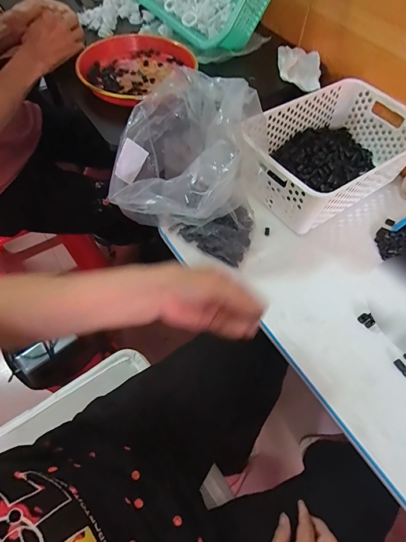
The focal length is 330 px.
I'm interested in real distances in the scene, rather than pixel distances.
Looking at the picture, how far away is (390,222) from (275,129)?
0.277m

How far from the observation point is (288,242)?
1.876 ft

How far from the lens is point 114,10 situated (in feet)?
2.682

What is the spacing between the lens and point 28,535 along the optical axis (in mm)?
213

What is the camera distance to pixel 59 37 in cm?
62.6

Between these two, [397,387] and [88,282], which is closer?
[88,282]

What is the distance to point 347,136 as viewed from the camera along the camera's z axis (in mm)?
721

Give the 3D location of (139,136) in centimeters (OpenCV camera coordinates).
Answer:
(-10.4, -21.9, 53.4)

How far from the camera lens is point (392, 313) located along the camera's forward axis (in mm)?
503

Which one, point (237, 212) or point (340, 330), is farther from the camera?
point (237, 212)

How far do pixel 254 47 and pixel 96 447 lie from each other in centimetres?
83.4

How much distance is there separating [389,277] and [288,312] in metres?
0.184

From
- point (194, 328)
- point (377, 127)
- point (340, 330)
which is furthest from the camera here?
point (377, 127)

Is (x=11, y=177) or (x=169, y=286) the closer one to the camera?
(x=169, y=286)

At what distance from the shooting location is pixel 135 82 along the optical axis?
2.070 ft

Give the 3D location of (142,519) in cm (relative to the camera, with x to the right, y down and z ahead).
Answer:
(-6.1, 25.1, 33.1)

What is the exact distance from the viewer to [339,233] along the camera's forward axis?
584mm

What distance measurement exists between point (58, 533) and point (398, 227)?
646 mm

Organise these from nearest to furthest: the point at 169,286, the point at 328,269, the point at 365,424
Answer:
the point at 169,286 → the point at 365,424 → the point at 328,269

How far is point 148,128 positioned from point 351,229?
0.394 meters

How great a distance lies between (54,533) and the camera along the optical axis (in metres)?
0.225

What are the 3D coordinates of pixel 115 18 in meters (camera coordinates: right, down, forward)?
(-0.219, -0.631, 0.818)

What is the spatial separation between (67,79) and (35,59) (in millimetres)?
472
